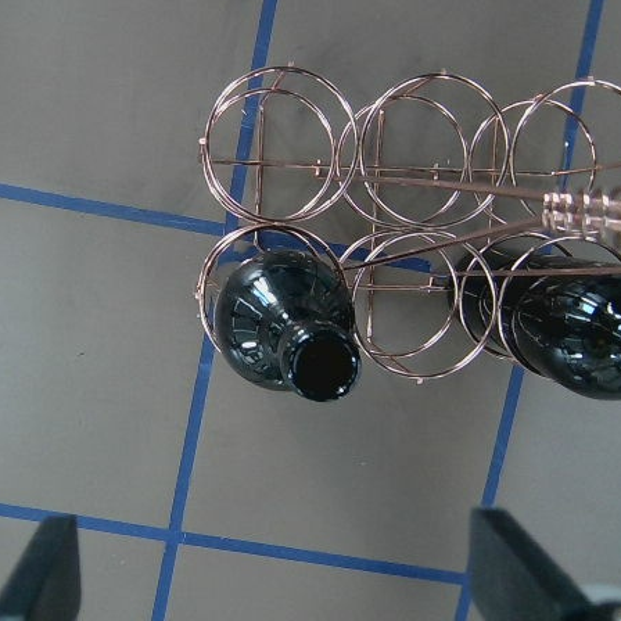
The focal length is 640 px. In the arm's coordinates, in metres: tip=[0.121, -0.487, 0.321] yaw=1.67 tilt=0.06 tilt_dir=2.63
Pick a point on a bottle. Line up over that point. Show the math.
Bottle: at (284, 309)
Where the gripper would land: (226, 346)
Offset right in the image ≈ 0.021 m
Offset up in the image ≈ 0.042 m
Image right, in the arm's axes = (cos(yaw), sin(yaw)) = (cos(1.67), sin(1.67)) = (-0.099, 0.995)
Image up, in the arm's axes = (-sin(yaw), cos(yaw)) = (-0.995, -0.099)
Move = offset right · image right + offset up · image up = 0.021 · (-0.099, 0.995) + 0.042 · (-0.995, -0.099) = (-0.044, 0.017) m
Target = tip + move = (0.121, -0.487) + (-0.044, 0.017) = (0.077, -0.470) m
Distance to move = √((-0.044)² + 0.017²) = 0.047 m
Lined up before moving (within 0.02 m)? 0.047 ≥ 0.02, so no
